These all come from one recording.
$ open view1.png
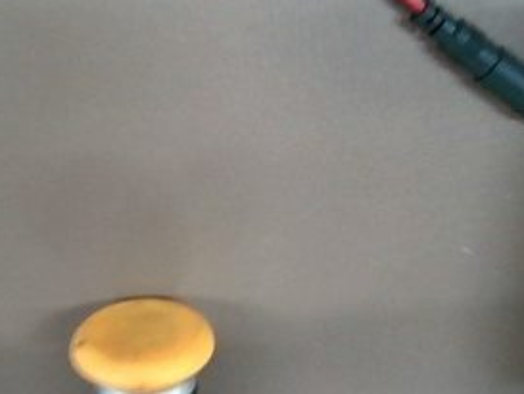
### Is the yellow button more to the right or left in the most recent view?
left

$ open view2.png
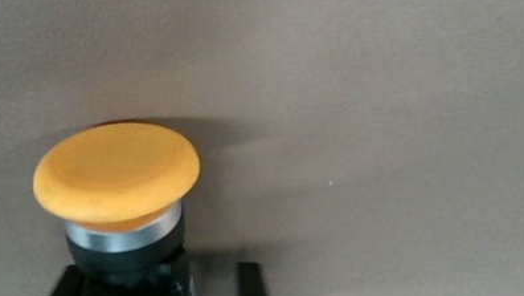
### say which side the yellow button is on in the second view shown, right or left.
left

